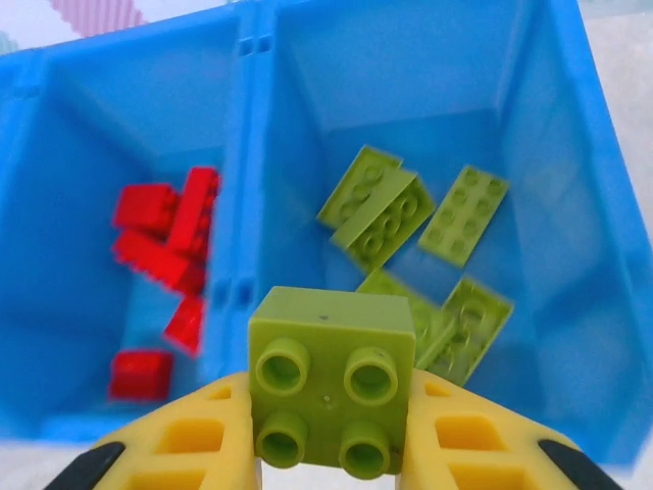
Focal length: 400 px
the lime-green plastic brick seen at (332, 357) relative to gripper = 0.000 metres to the right, 0.023 metres up, 0.013 metres back
